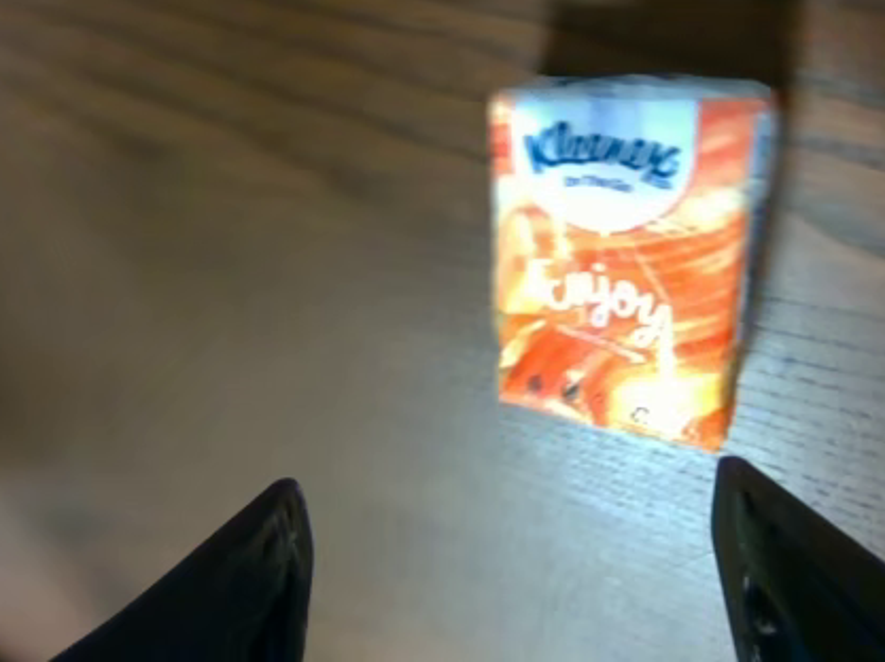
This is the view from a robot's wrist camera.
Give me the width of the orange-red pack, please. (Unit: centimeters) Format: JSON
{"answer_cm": 5.1}
